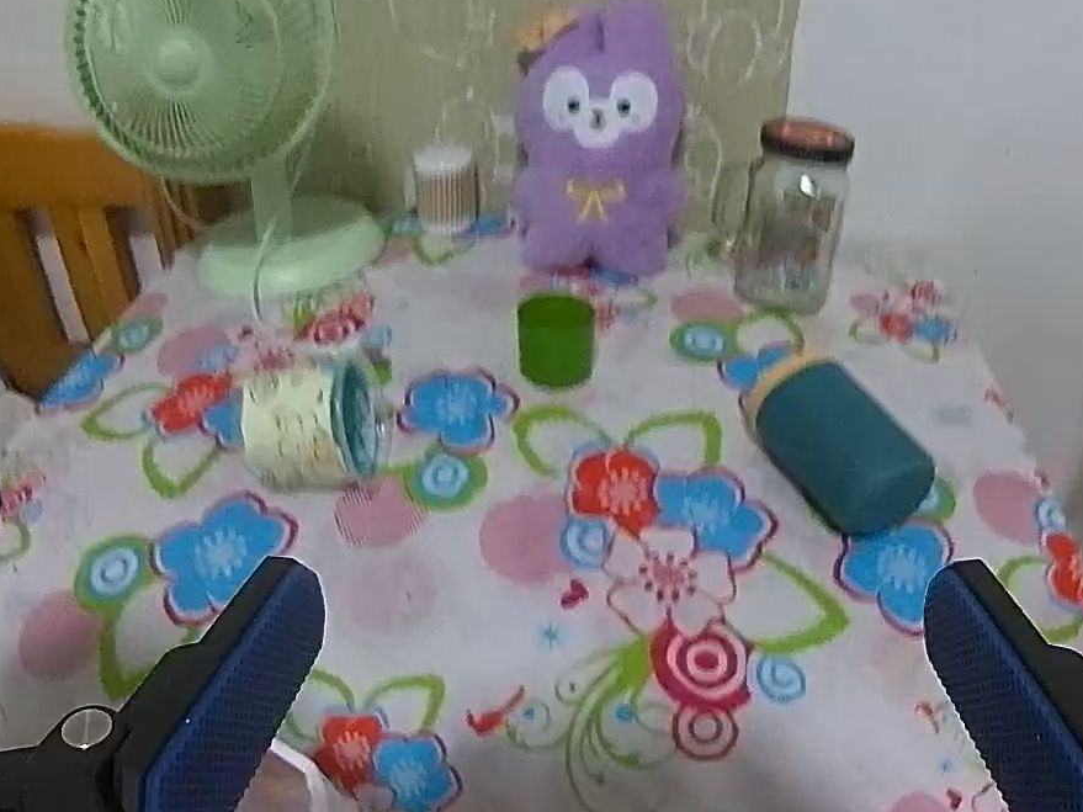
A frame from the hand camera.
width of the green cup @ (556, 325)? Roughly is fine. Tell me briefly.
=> Best guess: 5 centimeters.
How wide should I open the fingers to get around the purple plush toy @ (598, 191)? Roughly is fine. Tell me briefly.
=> Looks like 13 centimeters.
